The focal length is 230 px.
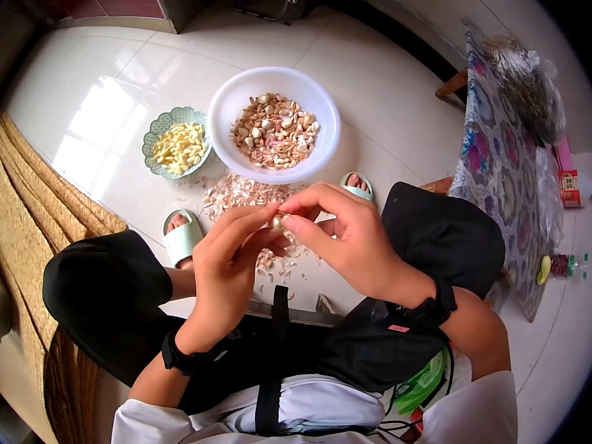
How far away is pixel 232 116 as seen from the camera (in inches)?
22.56

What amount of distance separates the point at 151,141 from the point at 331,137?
1.650 ft

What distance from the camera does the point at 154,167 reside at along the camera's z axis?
52.6cm

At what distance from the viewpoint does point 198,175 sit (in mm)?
578

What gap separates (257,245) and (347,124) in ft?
1.957

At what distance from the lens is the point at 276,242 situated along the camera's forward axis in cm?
20.5

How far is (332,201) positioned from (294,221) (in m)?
0.033

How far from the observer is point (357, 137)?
654 mm

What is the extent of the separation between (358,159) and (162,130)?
58.7 cm

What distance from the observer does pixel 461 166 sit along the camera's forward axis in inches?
11.80

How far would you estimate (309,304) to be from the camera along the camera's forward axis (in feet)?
2.097

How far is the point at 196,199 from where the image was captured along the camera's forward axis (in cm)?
58.3

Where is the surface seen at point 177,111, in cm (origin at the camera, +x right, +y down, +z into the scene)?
(-32.9, -32.1, 52.7)

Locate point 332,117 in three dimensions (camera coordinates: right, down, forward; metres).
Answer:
(0.103, -0.278, 0.556)

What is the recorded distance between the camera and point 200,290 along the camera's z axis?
171mm

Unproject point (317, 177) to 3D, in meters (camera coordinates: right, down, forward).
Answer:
(0.063, -0.126, 0.632)
